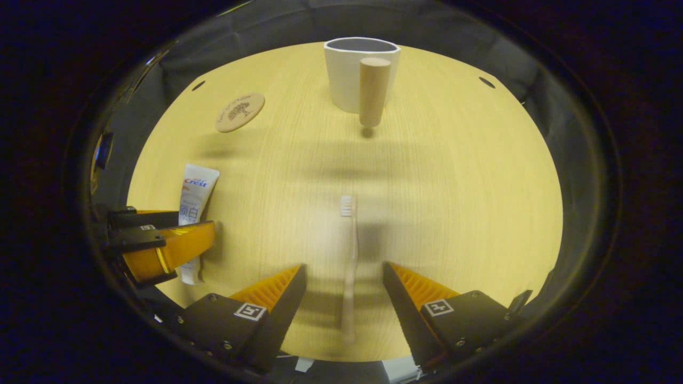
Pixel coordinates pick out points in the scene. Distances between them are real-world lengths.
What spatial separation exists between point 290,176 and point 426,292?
163 millimetres

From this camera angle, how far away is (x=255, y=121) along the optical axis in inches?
7.30

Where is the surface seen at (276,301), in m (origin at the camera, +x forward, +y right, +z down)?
(0.084, -0.042, 0.075)

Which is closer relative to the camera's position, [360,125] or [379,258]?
[379,258]

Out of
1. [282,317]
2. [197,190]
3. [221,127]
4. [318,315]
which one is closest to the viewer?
[282,317]

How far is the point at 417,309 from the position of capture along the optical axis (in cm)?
7.1

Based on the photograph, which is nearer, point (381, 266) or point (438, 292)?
point (438, 292)

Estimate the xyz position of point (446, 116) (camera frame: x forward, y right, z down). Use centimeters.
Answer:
(17.9, 14.4, -12.5)

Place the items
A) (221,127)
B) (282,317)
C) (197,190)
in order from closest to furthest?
(282,317), (197,190), (221,127)

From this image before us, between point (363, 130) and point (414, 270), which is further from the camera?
point (363, 130)

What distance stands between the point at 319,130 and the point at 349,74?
7.9cm

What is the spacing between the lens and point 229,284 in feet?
0.444

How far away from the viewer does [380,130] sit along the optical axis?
0.570ft

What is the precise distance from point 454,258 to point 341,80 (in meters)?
0.233

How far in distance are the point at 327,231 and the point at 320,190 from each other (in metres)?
0.044

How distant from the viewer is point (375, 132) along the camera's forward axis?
0.173 metres

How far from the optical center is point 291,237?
0.148m

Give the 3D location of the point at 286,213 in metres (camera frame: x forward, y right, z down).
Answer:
(0.154, -0.052, 0.018)

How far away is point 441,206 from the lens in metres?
0.149

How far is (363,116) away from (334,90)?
0.206ft

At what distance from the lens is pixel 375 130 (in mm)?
174

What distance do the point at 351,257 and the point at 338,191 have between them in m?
0.070

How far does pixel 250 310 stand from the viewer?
6.3 centimetres
